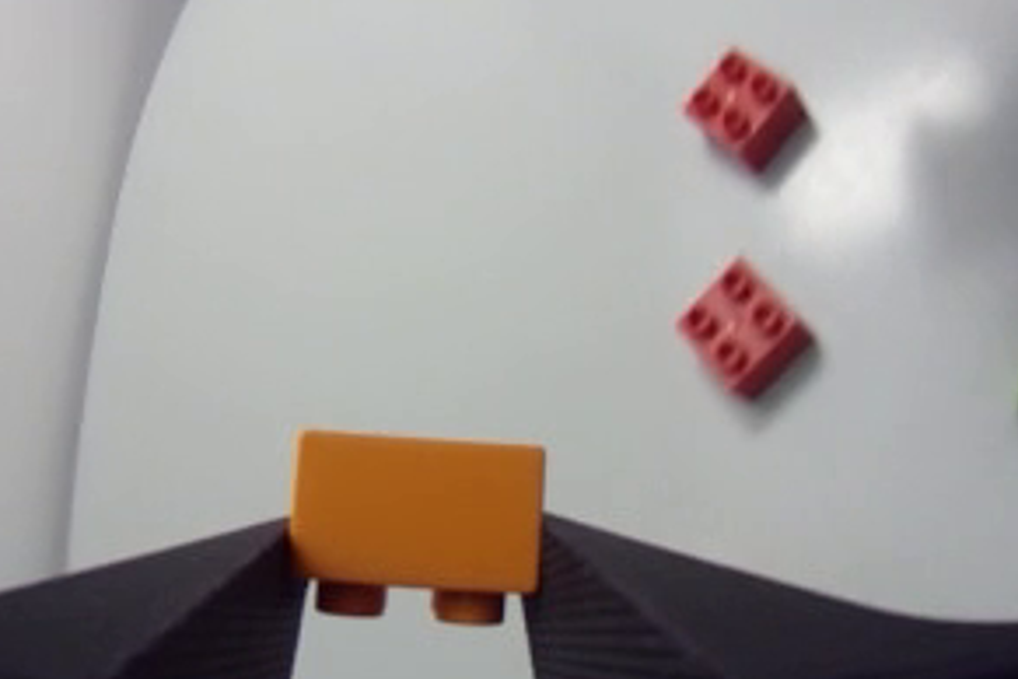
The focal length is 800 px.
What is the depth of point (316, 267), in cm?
42.4
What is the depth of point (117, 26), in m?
0.746
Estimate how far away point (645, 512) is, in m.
0.253
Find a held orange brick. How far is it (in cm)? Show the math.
Pixel: (418, 509)
Endpoints: (410, 586), (421, 440)
Size in pixels = sqrt((421 - 410)^2 + (586 - 440)^2) = 146 px
Physical size: about 1.9 cm
Depth = focal length * physical size / size in pixels = 800 * 1.9 / 146 = 10.4 cm
